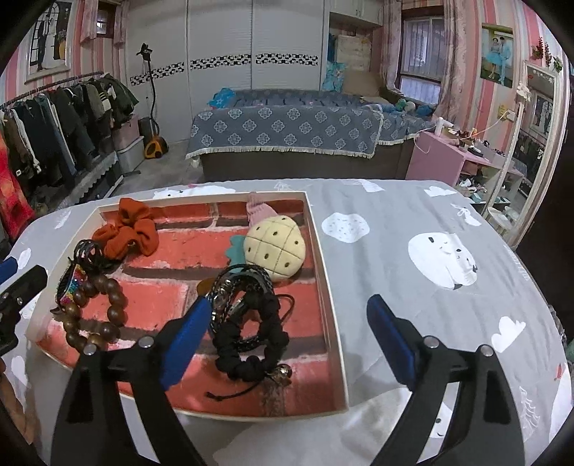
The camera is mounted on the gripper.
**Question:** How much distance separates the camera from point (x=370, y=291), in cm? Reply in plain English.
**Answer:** From where the picture was taken, point (x=370, y=291) is about 19.5 cm away.

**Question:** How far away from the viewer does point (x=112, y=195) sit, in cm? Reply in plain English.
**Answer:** Along the camera's viewing axis, point (x=112, y=195) is 178.1 cm out.

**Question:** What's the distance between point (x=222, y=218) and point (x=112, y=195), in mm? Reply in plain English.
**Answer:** The actual distance between point (x=222, y=218) and point (x=112, y=195) is close to 2363 mm.

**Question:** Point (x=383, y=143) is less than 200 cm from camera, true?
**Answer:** Yes.

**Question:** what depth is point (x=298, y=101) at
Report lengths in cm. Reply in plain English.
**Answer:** The distance between the lens and point (x=298, y=101) is 239.9 cm.

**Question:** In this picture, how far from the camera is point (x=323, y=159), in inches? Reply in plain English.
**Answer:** From the lens, point (x=323, y=159) is about 58.1 in away.

